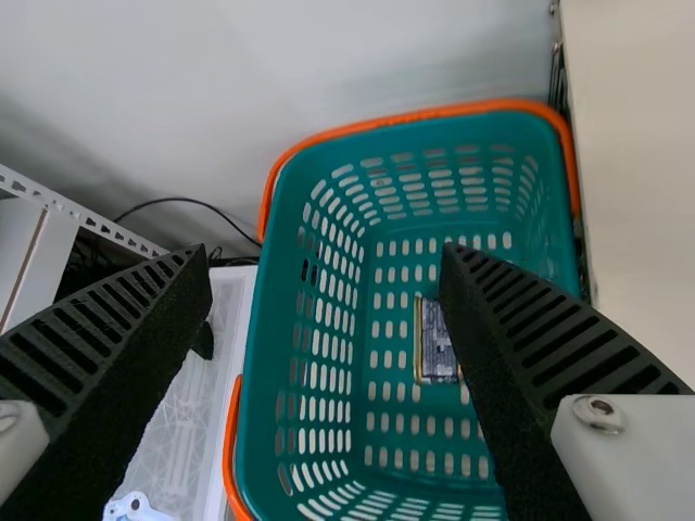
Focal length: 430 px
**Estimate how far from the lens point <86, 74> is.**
Maybe 510 mm.

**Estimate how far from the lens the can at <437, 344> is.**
Maybe 457 mm.

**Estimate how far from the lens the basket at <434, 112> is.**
Maybe 408 mm.

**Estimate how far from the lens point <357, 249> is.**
Maybe 559 mm.

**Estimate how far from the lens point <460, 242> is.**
Maybe 541 mm.

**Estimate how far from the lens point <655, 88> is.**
Maybe 295 mm.

